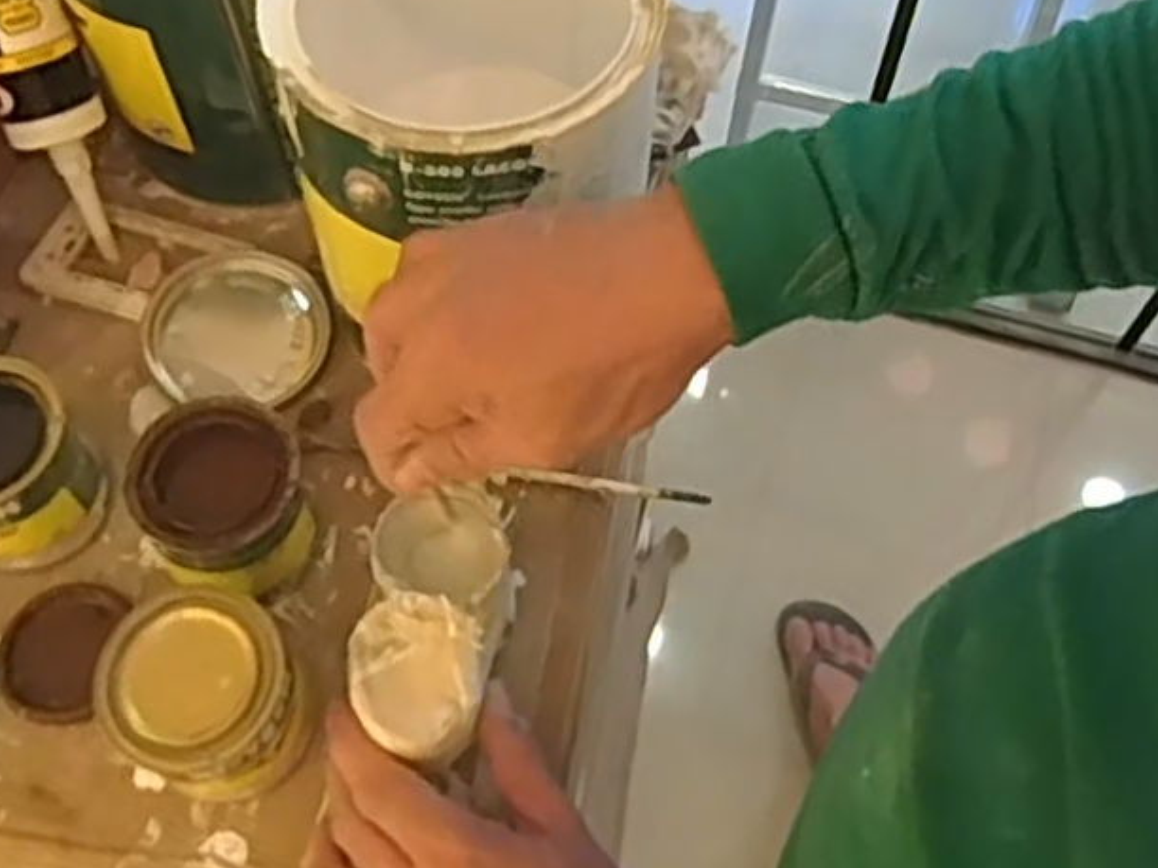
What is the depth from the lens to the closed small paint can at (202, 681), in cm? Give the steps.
Edges: (94, 694), (307, 694)
Physical size across the view ~ 8.7 cm
Size in the image = 307 - 94 = 213 px
Focal length ~ 1280 px
Depth = focal length * physical size / size in the image = 1280 * 8.7 / 213 = 52.3 cm
